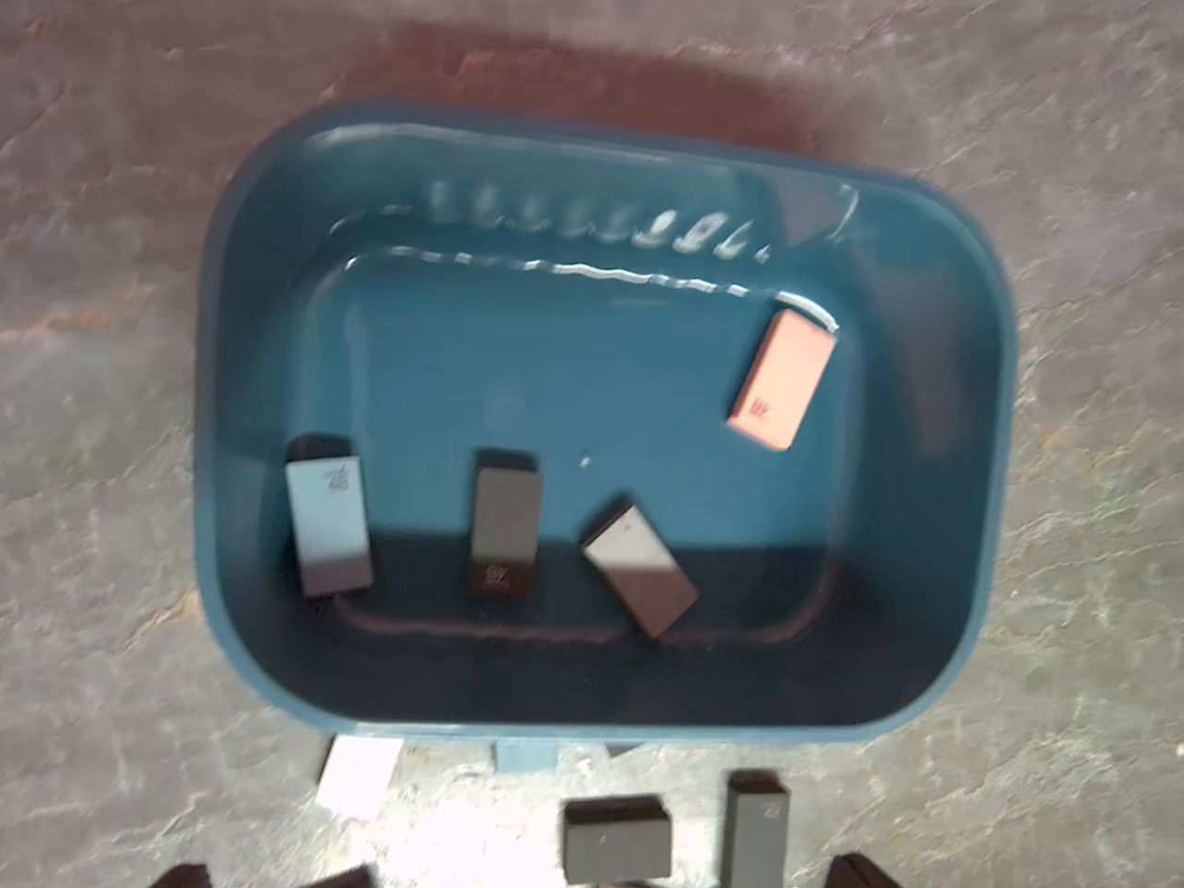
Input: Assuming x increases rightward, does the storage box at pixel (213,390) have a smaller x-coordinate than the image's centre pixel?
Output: Yes.
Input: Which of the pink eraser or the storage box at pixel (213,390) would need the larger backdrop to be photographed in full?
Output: The storage box.
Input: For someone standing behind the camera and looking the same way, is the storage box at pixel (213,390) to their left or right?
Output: Left.
